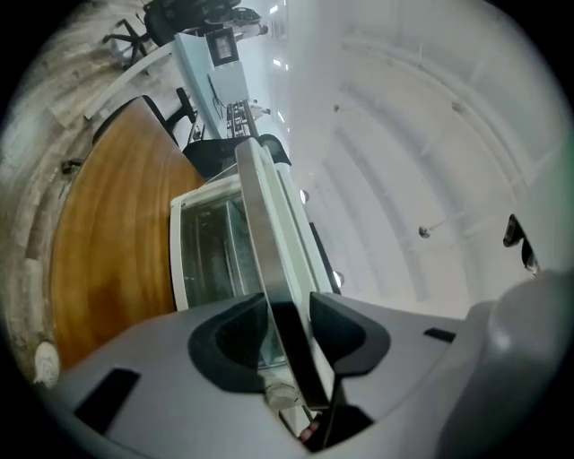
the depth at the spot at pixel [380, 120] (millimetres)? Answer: Around 2184 millimetres
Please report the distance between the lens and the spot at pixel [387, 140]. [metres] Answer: Around 2.191 metres
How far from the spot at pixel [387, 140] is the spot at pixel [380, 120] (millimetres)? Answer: Around 535 millimetres
